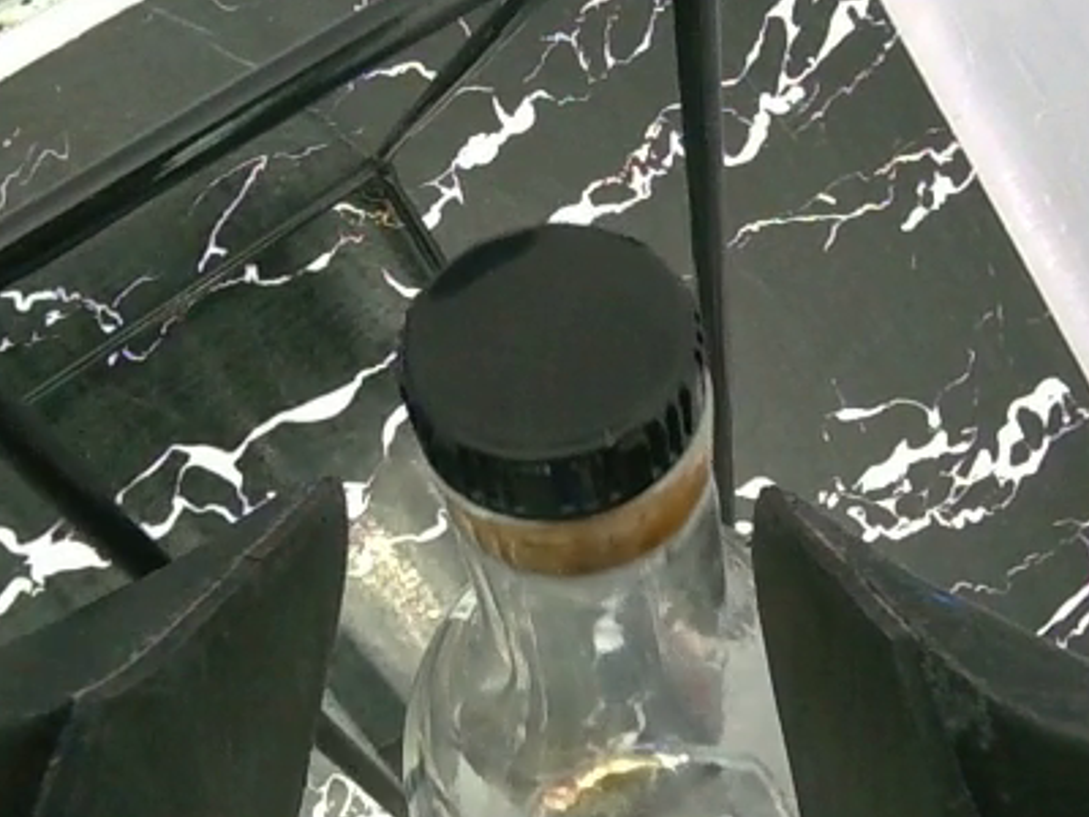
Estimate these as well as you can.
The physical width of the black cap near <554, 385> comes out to 3 centimeters.
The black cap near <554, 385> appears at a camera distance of 10 centimeters.
